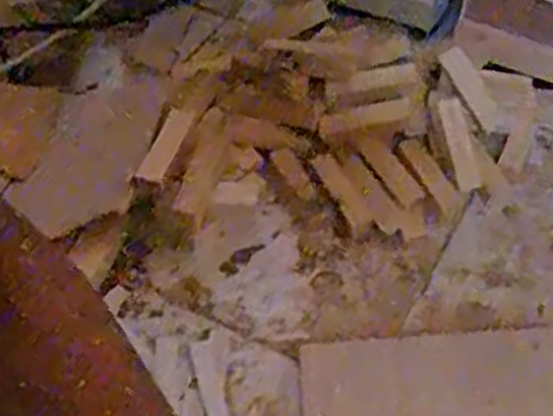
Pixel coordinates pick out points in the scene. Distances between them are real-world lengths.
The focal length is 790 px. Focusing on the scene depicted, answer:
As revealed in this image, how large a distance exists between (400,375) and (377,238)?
114 mm

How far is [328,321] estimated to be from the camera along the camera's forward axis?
23.04 inches

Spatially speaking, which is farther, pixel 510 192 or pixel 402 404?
pixel 510 192

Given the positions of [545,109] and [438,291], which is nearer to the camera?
[438,291]

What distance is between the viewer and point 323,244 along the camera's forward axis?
62.4 centimetres

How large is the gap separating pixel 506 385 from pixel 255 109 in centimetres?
30.6

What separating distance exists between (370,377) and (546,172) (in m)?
0.247

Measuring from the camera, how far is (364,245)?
0.619 metres

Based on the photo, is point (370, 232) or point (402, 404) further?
point (370, 232)

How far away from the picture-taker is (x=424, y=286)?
0.601m

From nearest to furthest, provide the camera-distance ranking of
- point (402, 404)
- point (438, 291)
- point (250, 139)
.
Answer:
point (402, 404)
point (438, 291)
point (250, 139)

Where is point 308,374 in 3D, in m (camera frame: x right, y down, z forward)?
(0.023, 0.114, 0.556)

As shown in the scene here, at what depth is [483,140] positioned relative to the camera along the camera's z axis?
657 millimetres

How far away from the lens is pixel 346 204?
0.631 m

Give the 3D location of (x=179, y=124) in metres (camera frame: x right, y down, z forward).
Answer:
(-0.081, -0.070, 0.671)

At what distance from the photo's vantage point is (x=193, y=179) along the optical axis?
652 mm

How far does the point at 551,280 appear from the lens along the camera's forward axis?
0.591 m

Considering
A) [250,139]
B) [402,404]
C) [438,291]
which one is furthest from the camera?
[250,139]

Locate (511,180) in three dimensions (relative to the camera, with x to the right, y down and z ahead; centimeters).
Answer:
(19.8, -2.3, 65.3)

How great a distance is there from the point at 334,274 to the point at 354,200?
0.062 metres

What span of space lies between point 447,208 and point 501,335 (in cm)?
11.4

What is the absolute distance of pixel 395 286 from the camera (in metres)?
0.601

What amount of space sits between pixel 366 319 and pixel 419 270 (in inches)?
2.35
